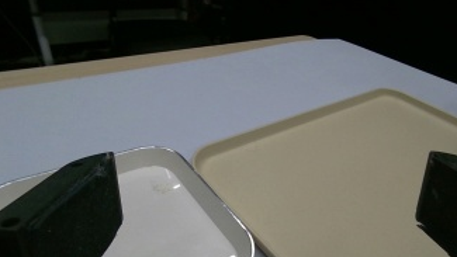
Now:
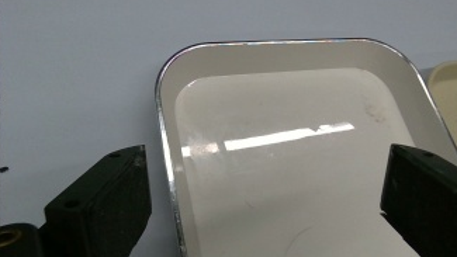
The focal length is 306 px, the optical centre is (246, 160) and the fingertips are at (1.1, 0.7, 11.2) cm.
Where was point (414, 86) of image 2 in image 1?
[184, 165]
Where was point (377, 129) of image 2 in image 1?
[163, 198]
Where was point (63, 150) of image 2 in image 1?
out of view
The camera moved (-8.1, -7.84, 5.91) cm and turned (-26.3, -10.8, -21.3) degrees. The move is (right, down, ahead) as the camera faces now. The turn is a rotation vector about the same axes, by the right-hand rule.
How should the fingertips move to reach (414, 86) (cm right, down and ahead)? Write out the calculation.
Match in image 1: (184, 165)
Lens distortion: small
Corrected for the turn = (184, 165) rotated by (26.3, 10.8, 21.3) degrees = (269, 4)
Disparity in x = 269 - 414 = -145 px
Pixels from centre = 269 - 246 = 23 px
Depth = (focal length * move right - pixels from centre * move ahead) / disparity = (306 * (-8.1) - 23 * 5.91) / (-145) = (-2478.6 - 135.93) / (-145) = -2614.53 / (-145) = 18.0 cm
Right of the camera: about 10.0 cm
Down from the camera: about -4.5 cm
From the fingertips = (right, down, depth) - fingertips = (10.0, -4.5, 18.0) - (1.1, 0.7, 11.2) = (8.9, -5.2, 6.8) cm
Between the fingers? no
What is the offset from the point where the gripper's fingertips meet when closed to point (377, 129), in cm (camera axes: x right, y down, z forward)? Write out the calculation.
Match in image 1: (163, 198)
Lens distortion: small
Corrected for the turn = (163, 198) rotated by (26.3, 10.8, 21.3) degrees = (237, 33)
Disparity in x = 237 - 377 = -140 px
Pixels from centre = 237 - 246 = -9 px
Depth = (focal length * move right - pixels from centre * move ahead) / disparity = (306 * (-8.1) - (-9) * 5.91) / (-140) = (-2478.6 - (-53.19)) / (-140) = -2425.41 / (-140) = 17.3 cm
Right of the camera = (x - centre x) * depth / focal length = (377 - 246) * 17.3 / 306 = 7.4 cm
Down from the camera = (y - centre y) * depth / focal length = (129 - 160) * 17.3 / 306 = -1.8 cm
From the fingertips = (right, down, depth) - fingertips = (7.4, -1.8, 17.3) - (1.1, 0.7, 11.2) = (6.3, -2.5, 6.1) cm
Between the fingers? no
